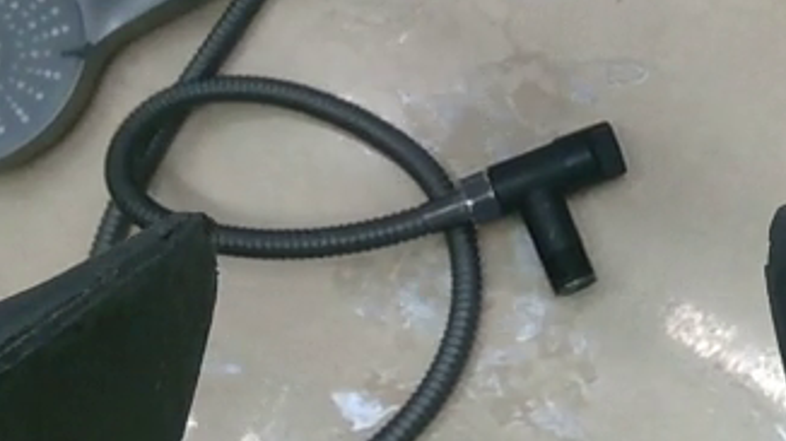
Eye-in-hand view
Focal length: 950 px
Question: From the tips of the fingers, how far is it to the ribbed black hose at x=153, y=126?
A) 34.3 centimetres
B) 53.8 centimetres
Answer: A)

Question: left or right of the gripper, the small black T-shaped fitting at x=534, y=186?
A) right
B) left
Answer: A)

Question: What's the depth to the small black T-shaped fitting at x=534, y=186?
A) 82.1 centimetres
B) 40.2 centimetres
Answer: B)

